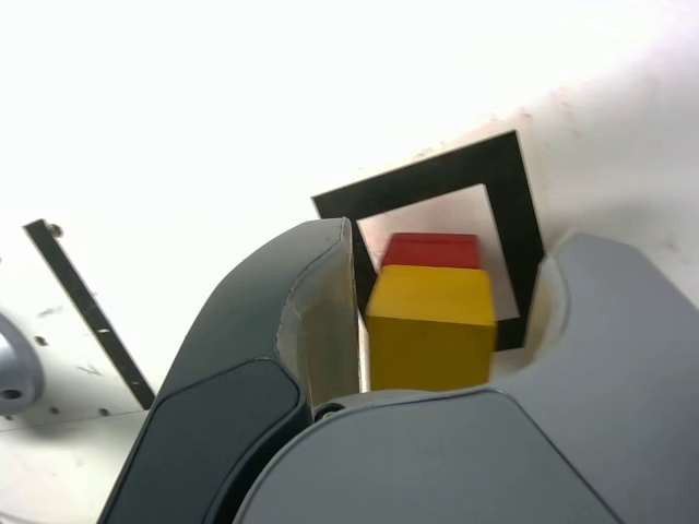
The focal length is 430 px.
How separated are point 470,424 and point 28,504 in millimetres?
528

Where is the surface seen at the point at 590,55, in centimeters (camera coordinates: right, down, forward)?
(9.3, -7.9, 16.0)

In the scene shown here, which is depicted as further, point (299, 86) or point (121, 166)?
point (121, 166)

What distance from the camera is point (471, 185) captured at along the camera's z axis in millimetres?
190

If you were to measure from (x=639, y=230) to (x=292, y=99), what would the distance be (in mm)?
163

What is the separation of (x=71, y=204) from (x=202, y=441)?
24.2 cm

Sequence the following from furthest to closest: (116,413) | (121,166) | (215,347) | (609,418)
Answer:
(116,413)
(121,166)
(215,347)
(609,418)

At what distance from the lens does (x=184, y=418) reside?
66 millimetres

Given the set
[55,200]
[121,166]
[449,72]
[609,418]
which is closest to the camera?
[609,418]

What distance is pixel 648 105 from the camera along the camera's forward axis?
162 mm

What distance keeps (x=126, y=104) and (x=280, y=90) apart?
0.085 meters

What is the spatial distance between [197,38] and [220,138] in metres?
0.045

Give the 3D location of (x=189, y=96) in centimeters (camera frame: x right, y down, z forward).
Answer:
(-7.6, -8.1, 20.6)

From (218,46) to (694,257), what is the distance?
8.97 inches

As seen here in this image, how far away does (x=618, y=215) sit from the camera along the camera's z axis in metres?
0.181

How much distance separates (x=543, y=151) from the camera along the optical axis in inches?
6.99

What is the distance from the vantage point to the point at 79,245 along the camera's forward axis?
10.28 inches

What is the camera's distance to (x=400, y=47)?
17.5 centimetres

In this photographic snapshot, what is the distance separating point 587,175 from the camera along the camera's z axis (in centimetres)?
17.7

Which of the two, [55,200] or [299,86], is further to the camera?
[55,200]

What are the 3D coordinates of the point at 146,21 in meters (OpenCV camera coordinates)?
(-0.092, -0.112, 0.196)

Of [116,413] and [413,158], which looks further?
[116,413]

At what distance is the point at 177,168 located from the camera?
0.732 feet
